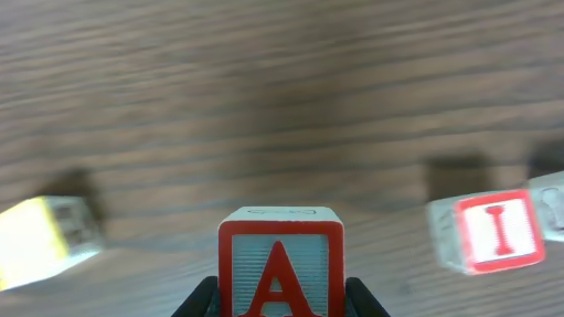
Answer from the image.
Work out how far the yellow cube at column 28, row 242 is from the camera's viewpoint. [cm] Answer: 14.7
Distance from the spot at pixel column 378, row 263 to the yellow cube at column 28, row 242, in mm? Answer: 156
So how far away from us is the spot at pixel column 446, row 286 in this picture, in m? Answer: 0.169
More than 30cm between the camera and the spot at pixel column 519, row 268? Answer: No
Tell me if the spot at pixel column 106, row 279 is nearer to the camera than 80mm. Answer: No
